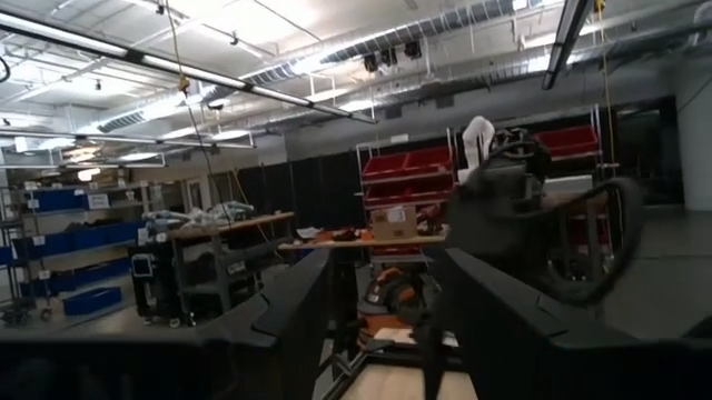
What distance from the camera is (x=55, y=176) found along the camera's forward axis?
4.86m

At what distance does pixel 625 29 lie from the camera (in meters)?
3.59

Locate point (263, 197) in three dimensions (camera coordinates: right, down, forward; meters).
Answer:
(-1.366, -0.086, 5.168)

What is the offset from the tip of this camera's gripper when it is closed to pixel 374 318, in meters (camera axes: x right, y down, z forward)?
(0.089, 0.693, 2.114)

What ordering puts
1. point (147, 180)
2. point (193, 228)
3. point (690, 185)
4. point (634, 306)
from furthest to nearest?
1. point (147, 180)
2. point (690, 185)
3. point (193, 228)
4. point (634, 306)

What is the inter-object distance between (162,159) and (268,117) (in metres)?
1.83

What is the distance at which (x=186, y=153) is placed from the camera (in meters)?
5.45

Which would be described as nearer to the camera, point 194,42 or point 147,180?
point 194,42

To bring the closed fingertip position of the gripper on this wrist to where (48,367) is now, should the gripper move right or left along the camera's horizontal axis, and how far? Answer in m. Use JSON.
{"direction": "left", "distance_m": 0.039}

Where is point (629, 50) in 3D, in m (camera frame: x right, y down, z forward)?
(2.980, -1.682, 3.915)

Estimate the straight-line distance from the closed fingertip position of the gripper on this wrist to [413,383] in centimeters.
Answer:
67.3

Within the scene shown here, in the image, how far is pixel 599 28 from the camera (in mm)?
3489

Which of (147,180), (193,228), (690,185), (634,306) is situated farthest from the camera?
(147,180)

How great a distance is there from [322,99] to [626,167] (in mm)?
3936

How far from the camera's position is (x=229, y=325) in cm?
6.0

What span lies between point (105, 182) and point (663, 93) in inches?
292.04

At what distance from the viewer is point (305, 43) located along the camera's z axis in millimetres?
3818

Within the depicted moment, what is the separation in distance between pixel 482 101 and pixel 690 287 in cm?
297.1

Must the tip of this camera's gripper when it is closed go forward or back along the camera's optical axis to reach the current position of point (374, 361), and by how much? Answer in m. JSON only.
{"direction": "forward", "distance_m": 0.663}

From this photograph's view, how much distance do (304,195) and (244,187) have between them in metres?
0.96

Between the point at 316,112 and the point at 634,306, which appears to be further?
the point at 316,112

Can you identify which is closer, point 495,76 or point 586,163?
point 586,163

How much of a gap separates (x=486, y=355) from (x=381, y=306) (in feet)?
7.22

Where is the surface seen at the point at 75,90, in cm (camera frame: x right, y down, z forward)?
(-351.7, -140.1, 441.9)

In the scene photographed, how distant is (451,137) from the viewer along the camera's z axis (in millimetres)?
4108

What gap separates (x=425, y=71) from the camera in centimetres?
439.5

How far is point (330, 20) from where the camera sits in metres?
3.49
